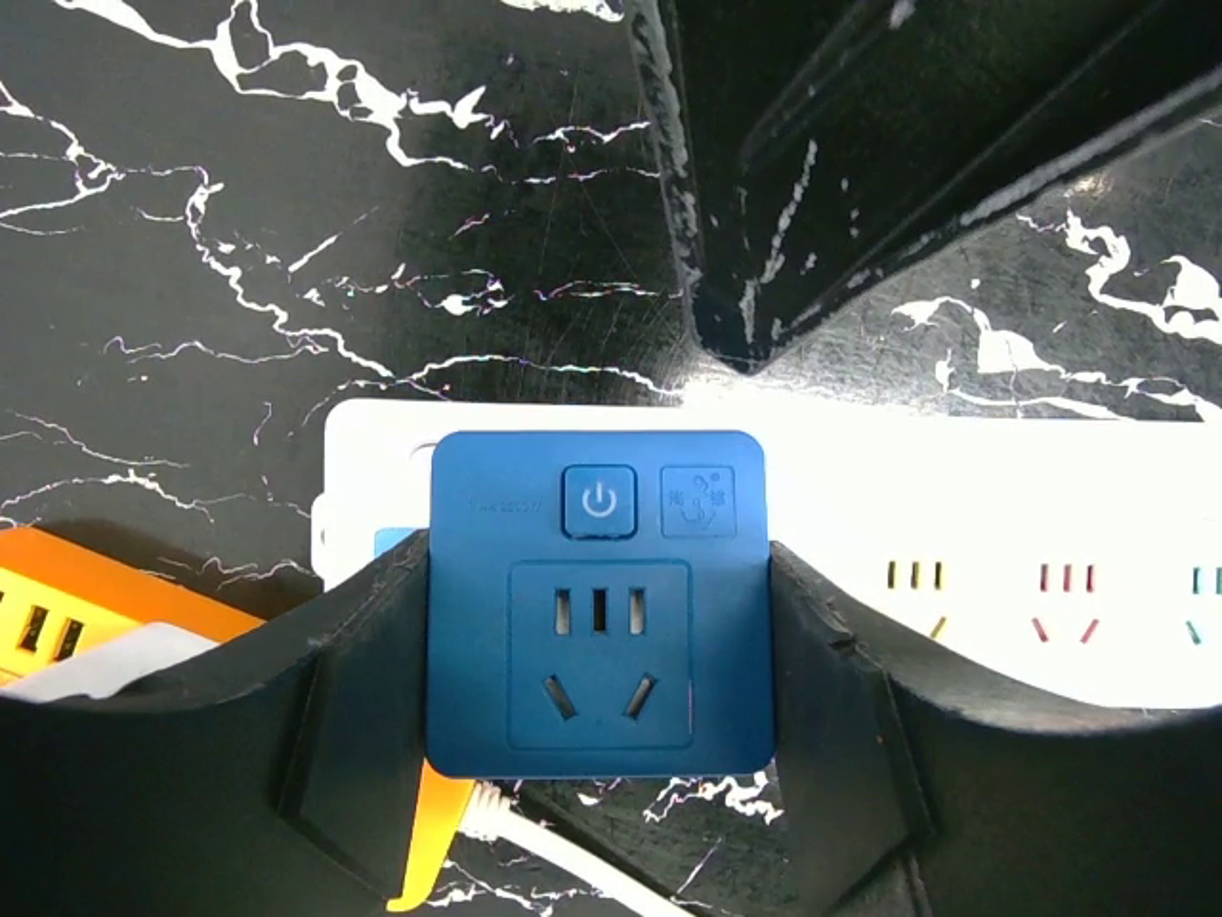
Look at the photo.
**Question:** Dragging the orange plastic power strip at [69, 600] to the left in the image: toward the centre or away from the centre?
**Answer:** Away from the centre.

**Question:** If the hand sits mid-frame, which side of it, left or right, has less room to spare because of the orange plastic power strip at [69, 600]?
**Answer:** Left.

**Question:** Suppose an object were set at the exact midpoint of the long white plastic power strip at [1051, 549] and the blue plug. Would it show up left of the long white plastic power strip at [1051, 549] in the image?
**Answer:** Yes.

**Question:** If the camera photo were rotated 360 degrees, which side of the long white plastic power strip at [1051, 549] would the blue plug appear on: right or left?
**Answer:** Left.

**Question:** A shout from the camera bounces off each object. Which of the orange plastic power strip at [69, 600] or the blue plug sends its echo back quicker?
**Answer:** The blue plug.

